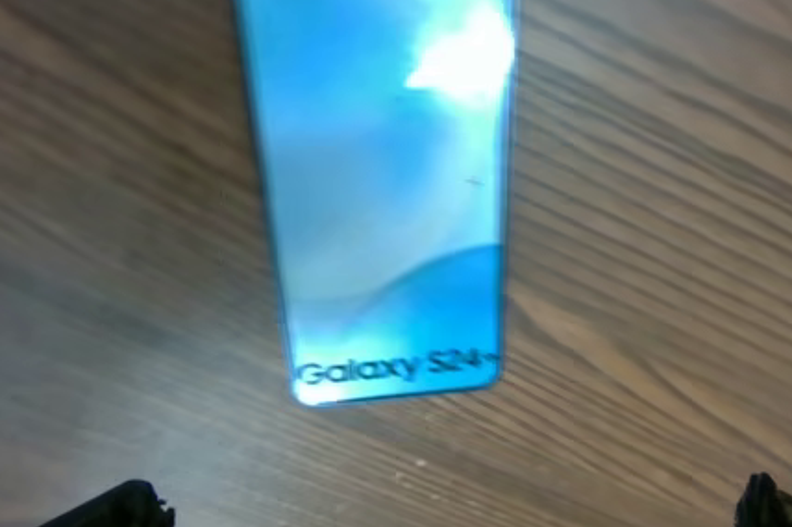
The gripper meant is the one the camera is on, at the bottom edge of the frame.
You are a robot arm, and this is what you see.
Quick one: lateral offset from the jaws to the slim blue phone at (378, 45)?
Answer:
left 22 millimetres
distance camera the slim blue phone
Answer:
~170 millimetres
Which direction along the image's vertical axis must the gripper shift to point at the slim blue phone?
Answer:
up
